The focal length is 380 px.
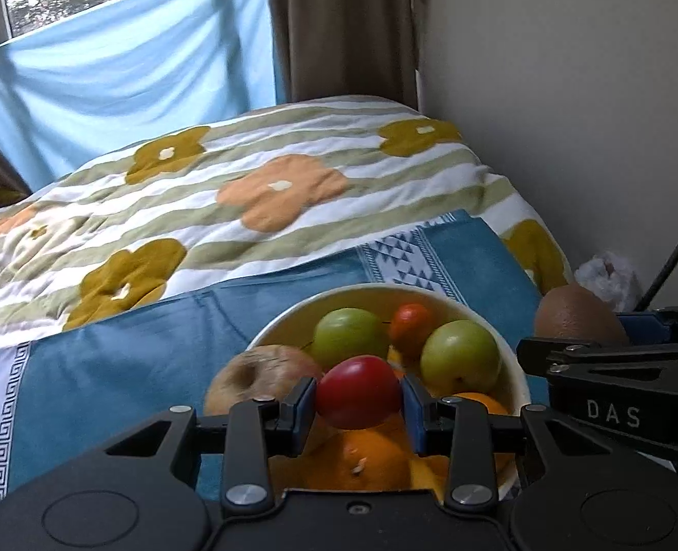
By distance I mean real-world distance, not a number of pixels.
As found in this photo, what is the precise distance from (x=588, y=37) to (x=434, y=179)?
479 mm

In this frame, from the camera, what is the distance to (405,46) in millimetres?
1184

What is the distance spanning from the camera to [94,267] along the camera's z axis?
70.4 cm

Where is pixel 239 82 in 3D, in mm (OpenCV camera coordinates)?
(-397, -762, 1335)

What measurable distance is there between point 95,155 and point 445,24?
1.380 meters

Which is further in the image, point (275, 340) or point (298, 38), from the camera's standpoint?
point (298, 38)

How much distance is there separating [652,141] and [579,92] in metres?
0.209

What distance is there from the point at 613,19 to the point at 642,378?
78.5 centimetres

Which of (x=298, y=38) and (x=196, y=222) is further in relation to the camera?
(x=298, y=38)

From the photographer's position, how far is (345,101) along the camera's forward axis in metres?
1.173

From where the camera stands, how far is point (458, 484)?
0.203 ft

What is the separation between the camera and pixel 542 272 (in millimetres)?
561

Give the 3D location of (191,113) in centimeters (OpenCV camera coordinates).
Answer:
(-58.4, -64.5, 133.7)

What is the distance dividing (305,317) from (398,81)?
1.299 meters

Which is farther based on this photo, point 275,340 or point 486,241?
point 486,241

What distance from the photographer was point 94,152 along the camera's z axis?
1.265 meters

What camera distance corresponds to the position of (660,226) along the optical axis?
53.8 centimetres

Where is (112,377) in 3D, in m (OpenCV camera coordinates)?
(-0.203, 0.087, 0.289)

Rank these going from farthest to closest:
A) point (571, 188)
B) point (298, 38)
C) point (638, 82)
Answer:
point (298, 38)
point (571, 188)
point (638, 82)

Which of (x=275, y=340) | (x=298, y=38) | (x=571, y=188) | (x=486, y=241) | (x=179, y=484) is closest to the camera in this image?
(x=179, y=484)

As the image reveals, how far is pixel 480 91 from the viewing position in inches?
38.20

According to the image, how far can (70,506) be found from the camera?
4.7cm

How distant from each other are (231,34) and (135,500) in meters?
1.533
